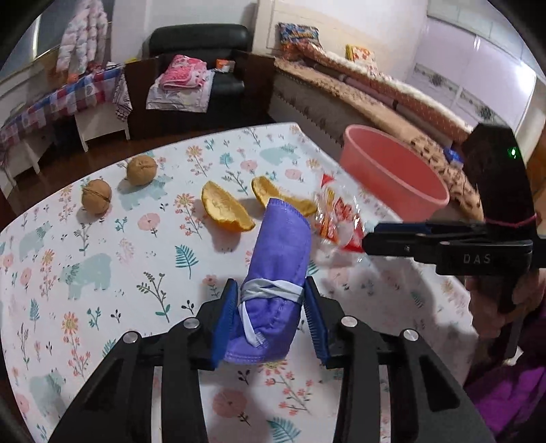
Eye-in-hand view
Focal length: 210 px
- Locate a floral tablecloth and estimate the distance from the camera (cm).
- [102, 259], 14.3 cm
